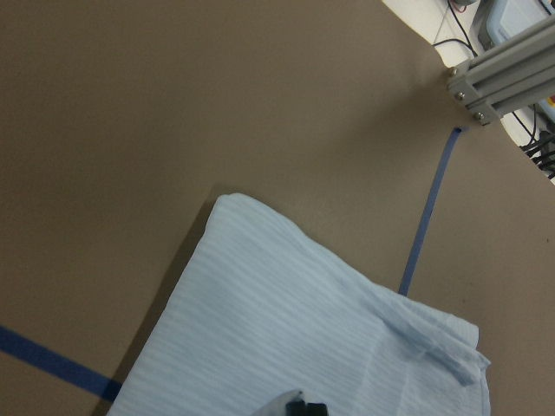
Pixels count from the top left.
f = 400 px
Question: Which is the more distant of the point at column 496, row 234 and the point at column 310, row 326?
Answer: point at column 496, row 234

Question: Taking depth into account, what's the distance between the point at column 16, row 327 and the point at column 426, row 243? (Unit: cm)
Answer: 31.5

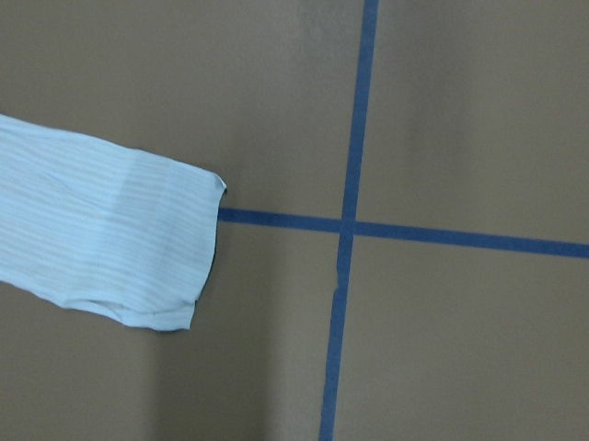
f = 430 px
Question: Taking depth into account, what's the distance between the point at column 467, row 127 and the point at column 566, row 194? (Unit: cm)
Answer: 8.5

